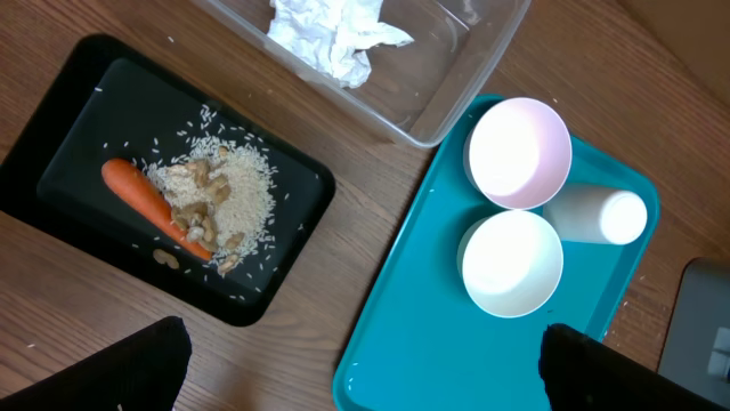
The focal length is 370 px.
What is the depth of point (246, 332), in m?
0.41
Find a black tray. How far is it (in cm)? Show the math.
Pixel: (118, 102)
Opposite edges: (116, 266), (215, 101)
Apparent span = √((215 − 116)² + (266 − 101)²) = 192 px
Actual span ≈ 19.8 cm
Depth = focal length × actual span ÷ apparent span = 370 × 19.8 ÷ 192 = 38.2 cm
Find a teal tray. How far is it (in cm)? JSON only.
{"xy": [439, 357], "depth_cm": 45.2}
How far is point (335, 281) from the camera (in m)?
0.42
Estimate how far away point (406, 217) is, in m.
0.42
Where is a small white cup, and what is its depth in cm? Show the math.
Pixel: (510, 249)
Opposite edges: (464, 283), (560, 244)
Apparent span = √((560 − 464)² + (283 − 244)²) = 104 px
Actual span ≈ 11.7 cm
Depth = focal length × actual span ÷ apparent span = 370 × 11.7 ÷ 104 = 41.6 cm
